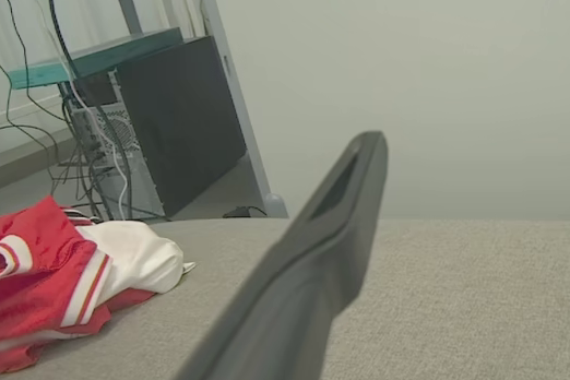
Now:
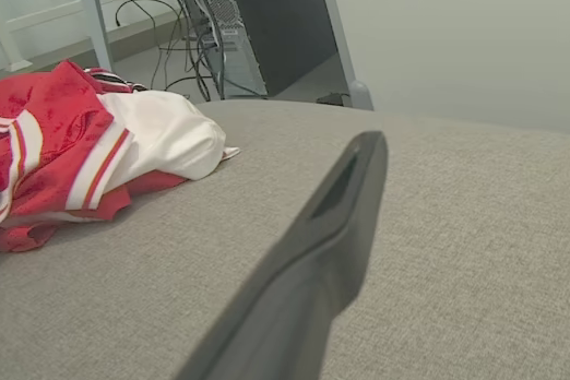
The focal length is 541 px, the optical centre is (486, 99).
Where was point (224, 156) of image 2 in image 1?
[184, 270]
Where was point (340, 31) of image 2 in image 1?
[255, 148]
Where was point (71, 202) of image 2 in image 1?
[67, 319]
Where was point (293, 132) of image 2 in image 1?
[239, 244]
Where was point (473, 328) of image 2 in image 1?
[417, 356]
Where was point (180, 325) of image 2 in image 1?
out of view
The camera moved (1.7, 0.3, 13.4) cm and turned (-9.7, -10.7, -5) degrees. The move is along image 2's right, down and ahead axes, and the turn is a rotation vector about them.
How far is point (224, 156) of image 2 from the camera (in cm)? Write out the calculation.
Same point in image 1: (184, 270)
Lens distortion: small
With the camera's turn undone = (184, 270) rotated by (9.7, 10.7, 5) degrees = (304, 144)
Shift in x = 304 - 224 = 80 px
Pixels from centre = 304 - 486 = -182 px
Depth = (focal length · move right - pixels from centre · move ahead) / shift = (541 · 1.7 - (-182) · 13.4) / 80 = (919.7 - (-2438.8)) / 80 = 3358.5 / 80 = 42.0 cm
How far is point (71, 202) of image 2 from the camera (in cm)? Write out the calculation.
Same point in image 1: (67, 319)
Lens distortion: too large to triangulate
Estimated depth ≈ 33.2 cm
